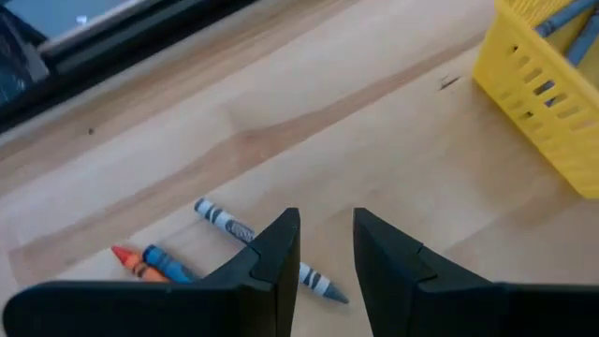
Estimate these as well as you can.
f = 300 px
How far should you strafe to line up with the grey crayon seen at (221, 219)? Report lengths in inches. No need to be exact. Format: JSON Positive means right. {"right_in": -2}
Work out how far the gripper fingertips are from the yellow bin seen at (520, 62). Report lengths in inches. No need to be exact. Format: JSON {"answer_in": 4}
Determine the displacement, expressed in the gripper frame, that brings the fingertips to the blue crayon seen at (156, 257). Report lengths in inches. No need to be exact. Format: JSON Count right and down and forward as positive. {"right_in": -3, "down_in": 2, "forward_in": 1}
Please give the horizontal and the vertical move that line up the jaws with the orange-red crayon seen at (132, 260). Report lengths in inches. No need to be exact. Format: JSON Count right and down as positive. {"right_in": -4, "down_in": 2}
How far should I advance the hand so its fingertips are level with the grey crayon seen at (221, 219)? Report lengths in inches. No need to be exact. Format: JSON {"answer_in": 2}
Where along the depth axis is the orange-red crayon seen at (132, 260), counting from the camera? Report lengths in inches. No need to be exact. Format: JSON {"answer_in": 6}
